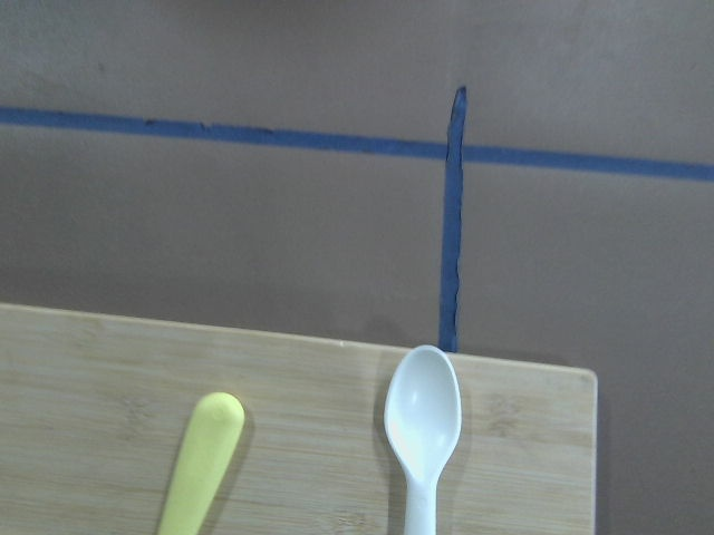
1. At what distance from the camera does point 627,235 appear, in millimeters?
272
2. At what distance from the camera does point 49,503 appear, in millimeters?
222
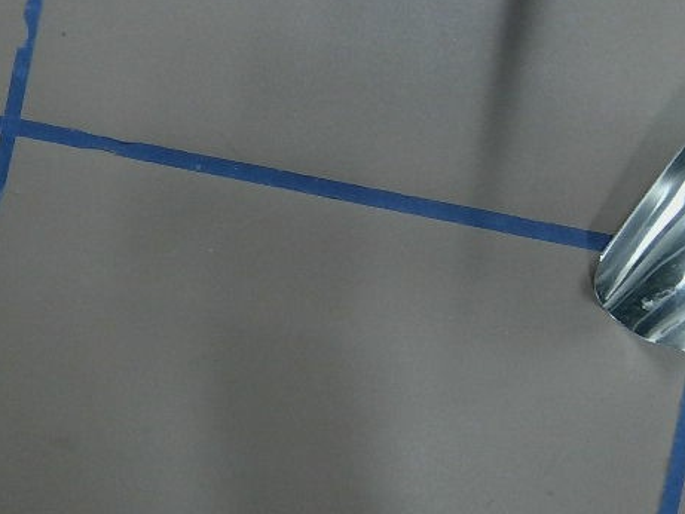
3. At what distance from the camera does point 187,342 appear, in millimeters?
389
4. At what distance from the camera does point 220,480 appear, in millimeters?
390
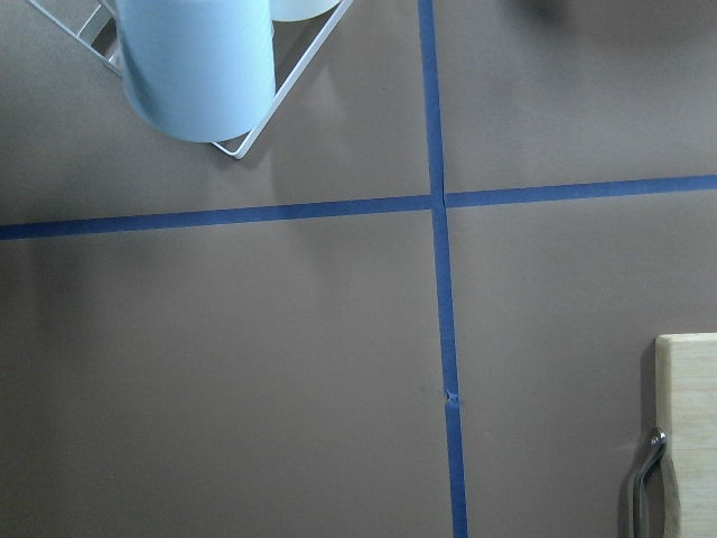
5. At what distance from the camera does point 631,445 appear, in millimeters?
353
6. At what distance from the camera does point 438,183 appear, in millimeters?
351
